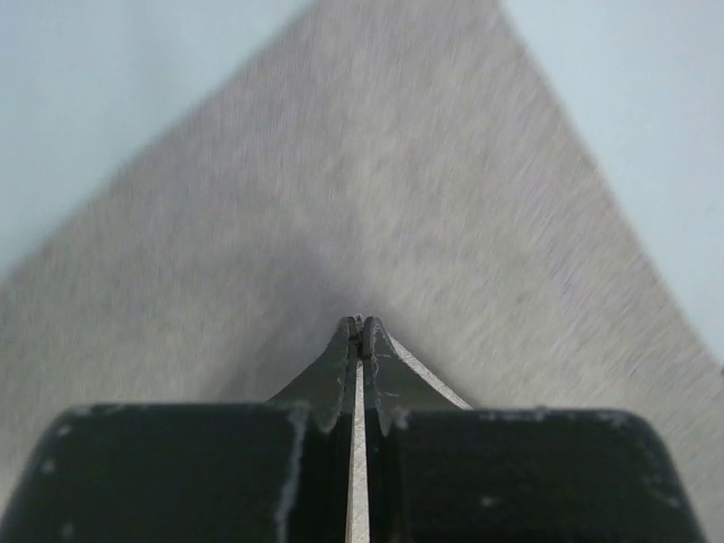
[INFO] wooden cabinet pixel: not in frame
[INFO] distance from camera to point (451, 300) (centimeters): 18.9
[INFO] point (23, 186) z-depth (centimeters): 14.8
[INFO] fabric (x, y): (373, 171)
